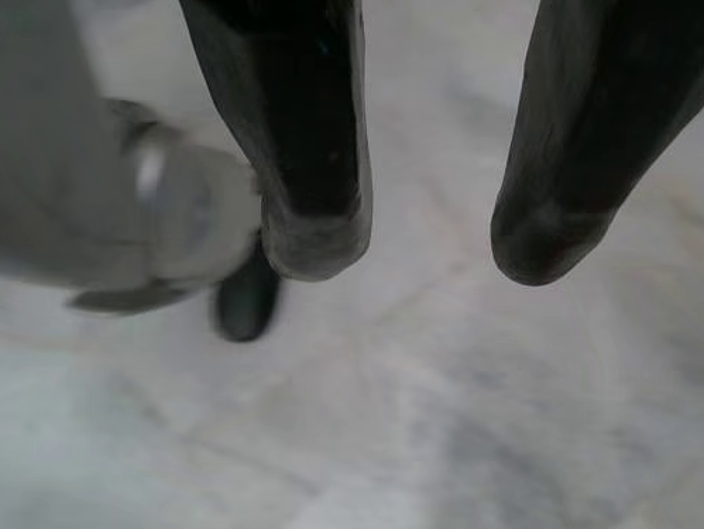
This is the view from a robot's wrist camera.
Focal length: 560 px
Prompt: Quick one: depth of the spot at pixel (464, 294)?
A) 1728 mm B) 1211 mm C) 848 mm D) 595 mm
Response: D

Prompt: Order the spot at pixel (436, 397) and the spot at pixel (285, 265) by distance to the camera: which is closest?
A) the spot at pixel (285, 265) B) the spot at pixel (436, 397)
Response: A

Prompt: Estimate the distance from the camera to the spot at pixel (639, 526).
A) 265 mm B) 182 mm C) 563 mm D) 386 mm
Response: C

